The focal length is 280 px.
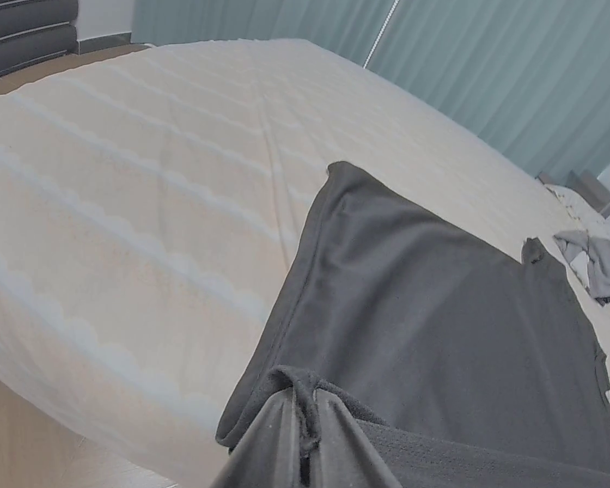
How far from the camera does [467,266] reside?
324 millimetres

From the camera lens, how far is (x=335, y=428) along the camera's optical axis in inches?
2.70

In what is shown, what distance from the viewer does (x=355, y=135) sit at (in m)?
0.475

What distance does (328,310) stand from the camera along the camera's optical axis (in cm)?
20.5

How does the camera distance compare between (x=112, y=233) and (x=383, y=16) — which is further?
(x=383, y=16)

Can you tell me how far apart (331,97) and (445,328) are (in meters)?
0.536

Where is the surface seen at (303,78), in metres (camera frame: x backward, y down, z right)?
(-0.628, -0.400, -0.003)

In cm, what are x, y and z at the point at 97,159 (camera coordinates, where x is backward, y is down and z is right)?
(-22.0, -7.9, -19.2)

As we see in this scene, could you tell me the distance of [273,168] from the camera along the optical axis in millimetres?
307

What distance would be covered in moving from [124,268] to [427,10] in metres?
1.761

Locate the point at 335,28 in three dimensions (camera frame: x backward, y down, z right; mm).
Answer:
(-1345, -1203, 172)

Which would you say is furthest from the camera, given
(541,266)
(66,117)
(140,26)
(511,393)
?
(140,26)

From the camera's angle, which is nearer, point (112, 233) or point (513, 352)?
point (112, 233)

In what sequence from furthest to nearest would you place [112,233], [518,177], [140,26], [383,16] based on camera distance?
[140,26] → [383,16] → [518,177] → [112,233]

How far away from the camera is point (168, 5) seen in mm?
1463

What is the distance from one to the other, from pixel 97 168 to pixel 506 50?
1865 millimetres

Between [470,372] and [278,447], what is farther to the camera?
[470,372]

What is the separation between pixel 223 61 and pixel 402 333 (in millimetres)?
607

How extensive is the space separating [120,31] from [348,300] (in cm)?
238.2

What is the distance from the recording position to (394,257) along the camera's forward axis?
0.275 m

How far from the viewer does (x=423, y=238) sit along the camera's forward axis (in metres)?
0.321

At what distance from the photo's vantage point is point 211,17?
58.47 inches

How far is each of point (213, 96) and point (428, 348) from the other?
437 mm
